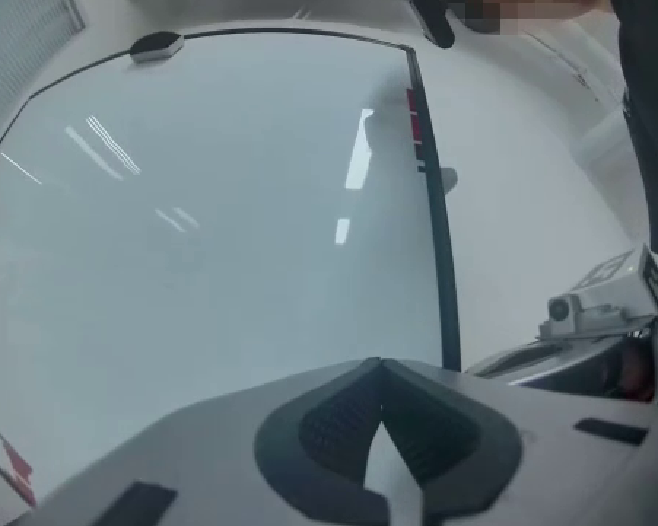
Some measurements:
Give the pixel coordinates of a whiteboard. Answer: (206, 242)
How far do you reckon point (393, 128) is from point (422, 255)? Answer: 16.9 cm
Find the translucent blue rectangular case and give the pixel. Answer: no translucent blue rectangular case in this image
